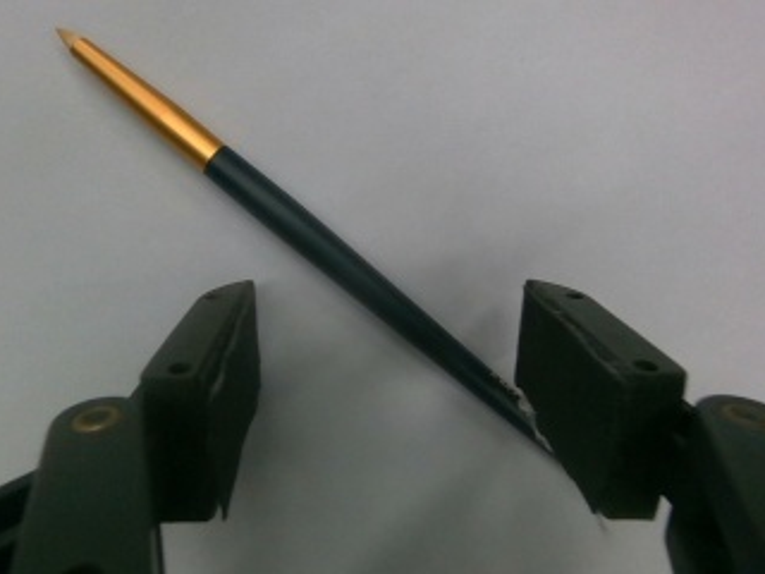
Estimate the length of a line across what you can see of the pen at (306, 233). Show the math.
True span: about 12.3 cm
Opposite edges: (59, 33), (524, 411)
Apparent span = sqrt((524 - 59)^2 + (411 - 33)^2) = 599 px
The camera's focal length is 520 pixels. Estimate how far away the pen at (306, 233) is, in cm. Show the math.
Depth = focal length * true span / apparent span = 520 * 12.3 / 599 = 10.7 cm
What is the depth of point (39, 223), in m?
0.101
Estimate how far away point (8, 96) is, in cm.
10.2
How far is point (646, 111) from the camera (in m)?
0.121
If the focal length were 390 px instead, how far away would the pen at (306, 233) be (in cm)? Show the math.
Depth = focal length * true span / apparent span = 390 * 12.3 / 599 = 8.0 cm
